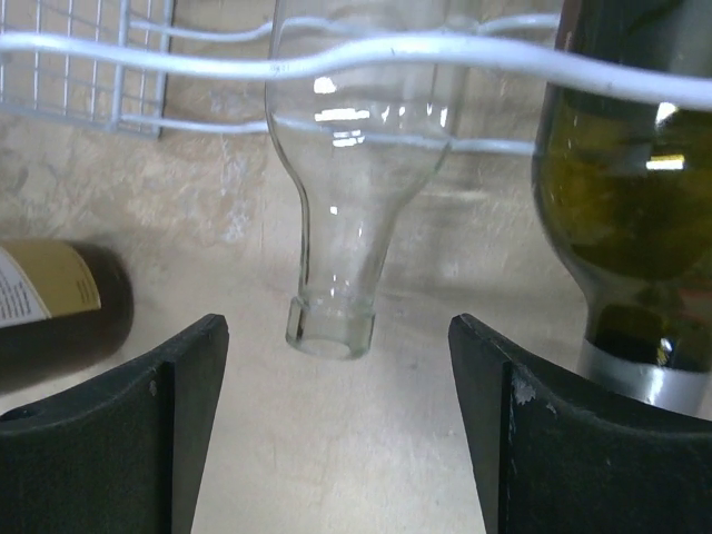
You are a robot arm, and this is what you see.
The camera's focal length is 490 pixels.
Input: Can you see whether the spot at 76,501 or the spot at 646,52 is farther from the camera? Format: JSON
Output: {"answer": "spot at 646,52"}
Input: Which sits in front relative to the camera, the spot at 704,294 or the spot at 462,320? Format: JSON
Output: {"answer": "spot at 704,294"}
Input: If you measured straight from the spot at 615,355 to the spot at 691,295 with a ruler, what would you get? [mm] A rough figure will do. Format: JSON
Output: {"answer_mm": 23}
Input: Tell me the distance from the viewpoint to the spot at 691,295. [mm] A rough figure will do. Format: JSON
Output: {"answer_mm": 100}
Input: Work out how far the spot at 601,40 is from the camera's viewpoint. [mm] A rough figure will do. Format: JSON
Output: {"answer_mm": 101}
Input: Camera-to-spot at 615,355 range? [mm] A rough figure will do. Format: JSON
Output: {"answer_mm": 116}
